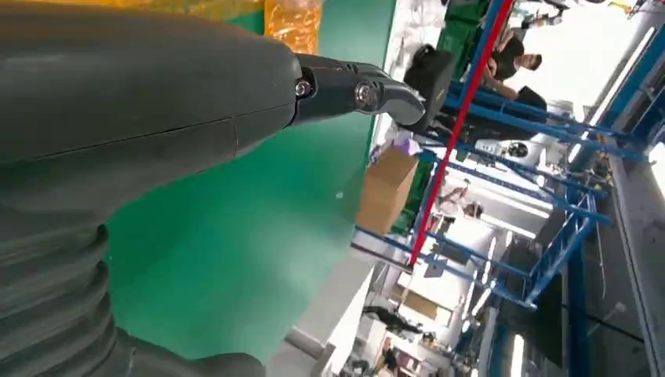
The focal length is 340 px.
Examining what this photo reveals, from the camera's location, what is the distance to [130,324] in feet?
1.311

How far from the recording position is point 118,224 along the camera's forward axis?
331 millimetres
